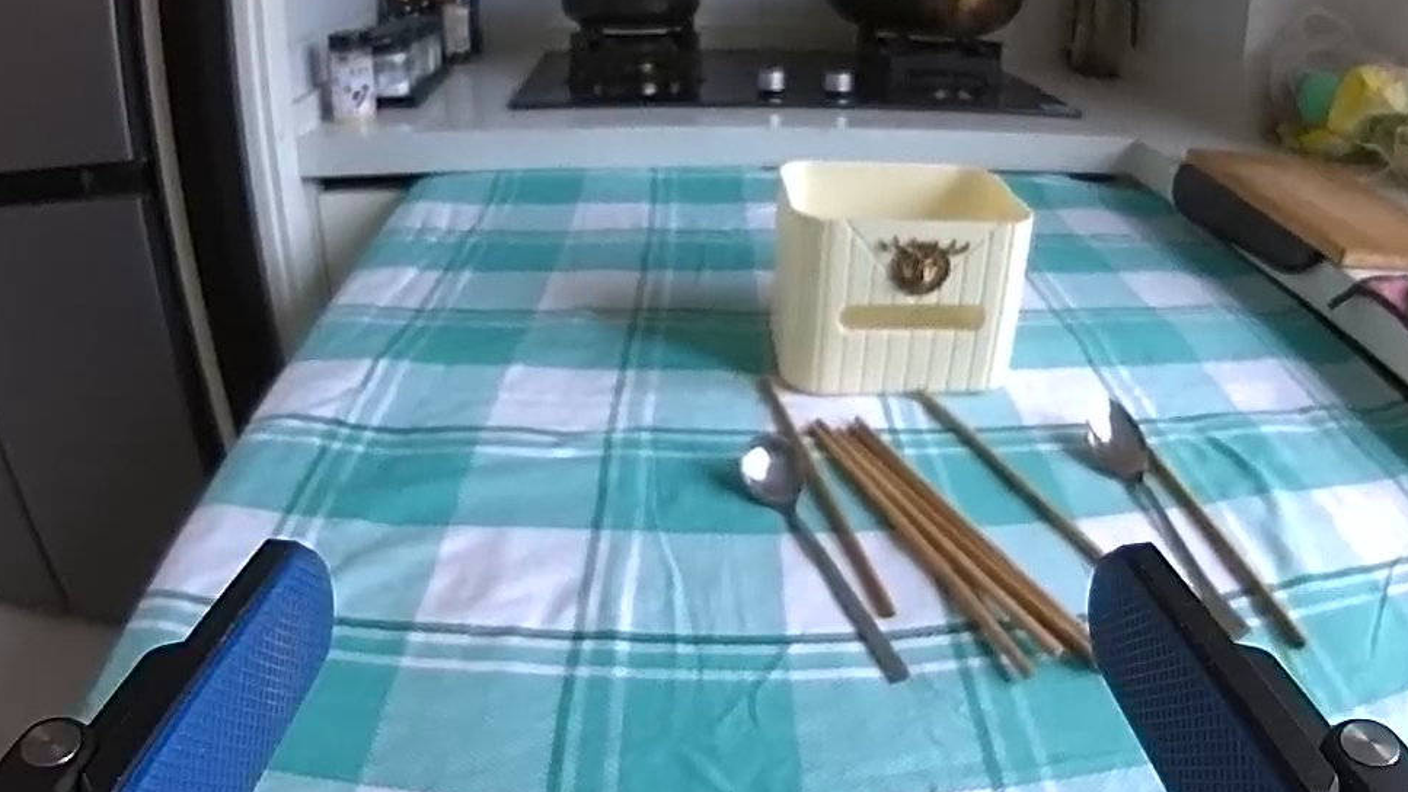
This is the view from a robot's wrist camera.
the cream utensil holder @ <897, 265> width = 0.164m
camera-to-chopstick @ <824, 495> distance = 0.492m
